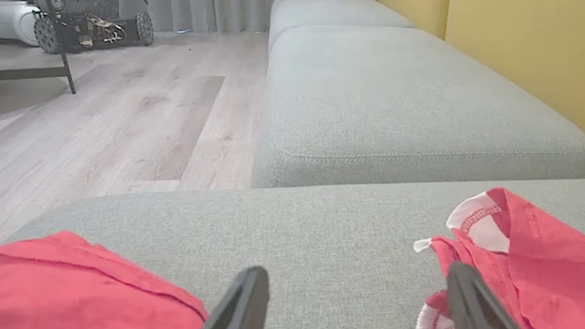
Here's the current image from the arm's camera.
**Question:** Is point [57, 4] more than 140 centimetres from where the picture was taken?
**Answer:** yep

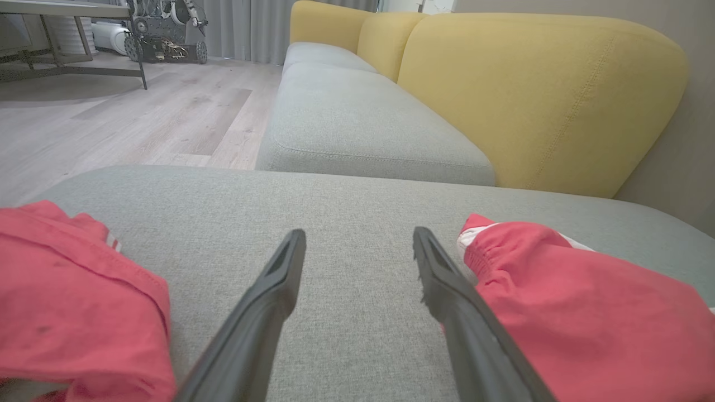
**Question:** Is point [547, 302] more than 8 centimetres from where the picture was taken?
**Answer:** yep

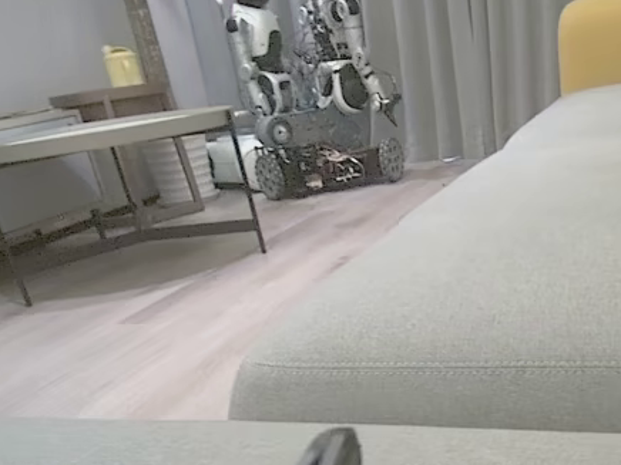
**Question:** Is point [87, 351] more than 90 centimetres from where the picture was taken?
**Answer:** yep

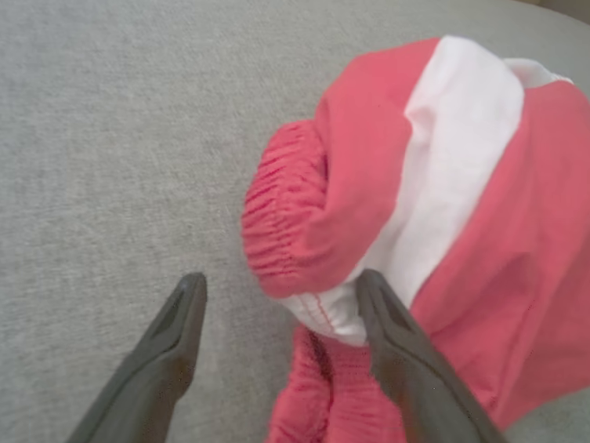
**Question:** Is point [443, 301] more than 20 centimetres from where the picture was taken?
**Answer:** nope

